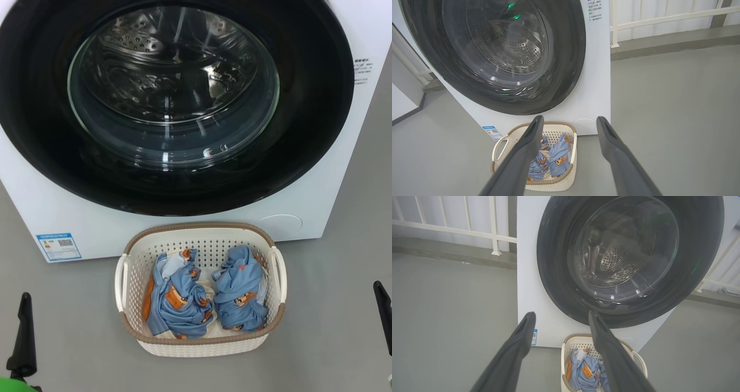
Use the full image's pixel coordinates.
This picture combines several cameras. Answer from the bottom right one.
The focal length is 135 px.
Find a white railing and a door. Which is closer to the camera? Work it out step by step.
White railing: at (493, 225), depth: about 95.0 cm
Door: at (554, 264), depth: about 34.8 cm
Compare the depths: 34.8 < 95.0
Answer: door
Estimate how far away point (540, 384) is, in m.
0.469
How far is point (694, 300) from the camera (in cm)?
128.5
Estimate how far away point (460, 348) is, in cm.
50.9
